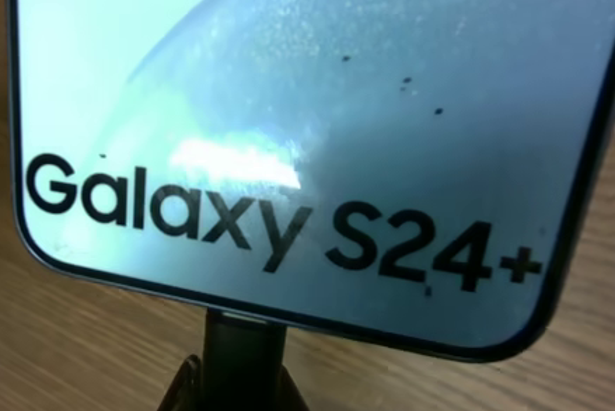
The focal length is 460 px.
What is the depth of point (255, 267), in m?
0.06
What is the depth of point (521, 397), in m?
0.19
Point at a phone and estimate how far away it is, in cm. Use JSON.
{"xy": [307, 136], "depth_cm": 5.6}
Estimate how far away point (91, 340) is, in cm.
24.1
